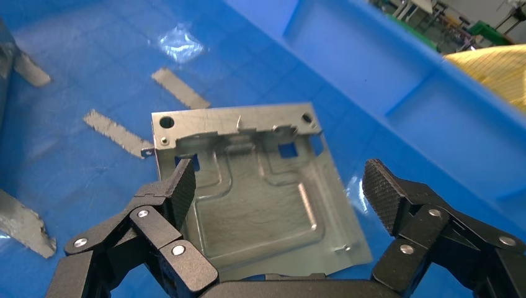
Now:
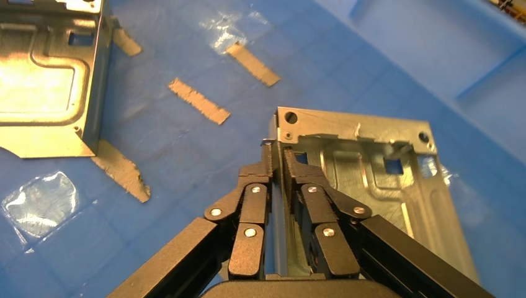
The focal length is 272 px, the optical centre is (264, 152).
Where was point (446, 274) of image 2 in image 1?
on the gripper
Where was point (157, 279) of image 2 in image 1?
on the gripper
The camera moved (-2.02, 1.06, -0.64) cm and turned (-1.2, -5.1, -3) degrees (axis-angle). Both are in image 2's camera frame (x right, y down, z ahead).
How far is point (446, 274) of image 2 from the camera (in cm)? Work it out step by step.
In image 1: it moves with the camera, so can't triangulate
Estimated depth: about 7.0 cm
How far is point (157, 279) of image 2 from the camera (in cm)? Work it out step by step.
In image 1: it moves with the camera, so can't triangulate
Estimated depth: about 7.0 cm
